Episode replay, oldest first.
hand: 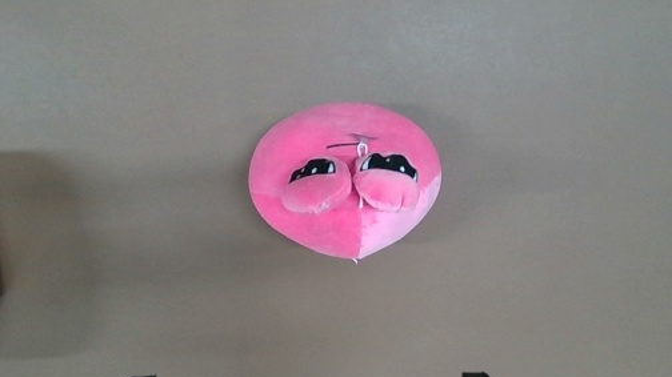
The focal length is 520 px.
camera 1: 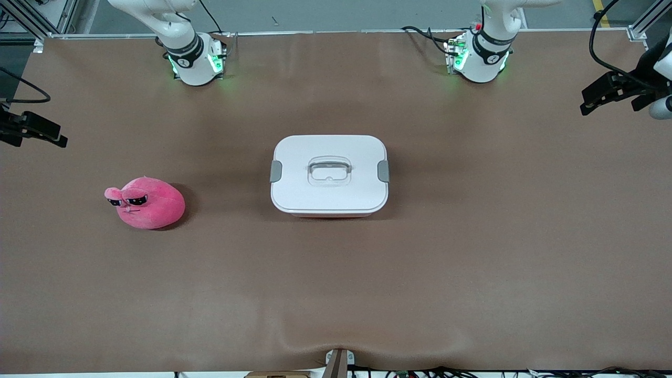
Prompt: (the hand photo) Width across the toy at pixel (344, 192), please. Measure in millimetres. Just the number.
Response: 174

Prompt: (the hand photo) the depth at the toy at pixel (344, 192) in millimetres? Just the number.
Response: 406

